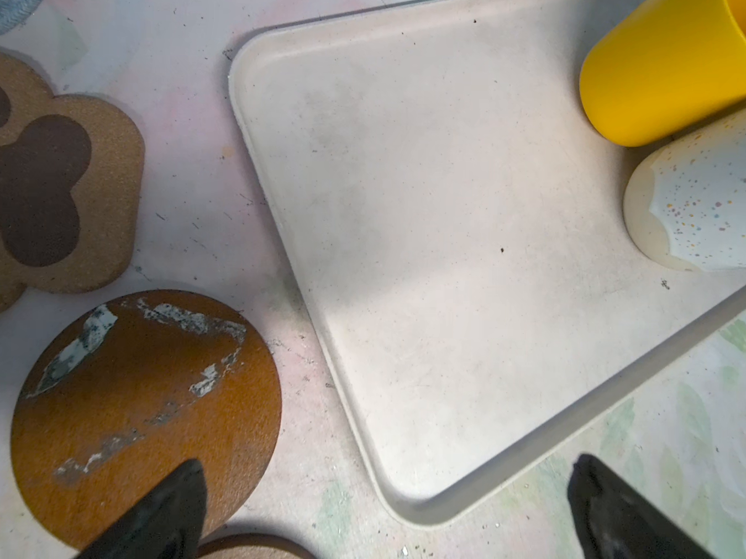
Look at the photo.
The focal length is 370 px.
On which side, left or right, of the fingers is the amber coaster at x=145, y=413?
For the amber coaster at x=145, y=413, it's left.

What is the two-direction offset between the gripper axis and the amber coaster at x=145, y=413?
You'd move 10.8 centimeters to the left and 4.7 centimeters down.

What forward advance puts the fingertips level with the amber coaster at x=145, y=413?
Still 6.1 centimeters.

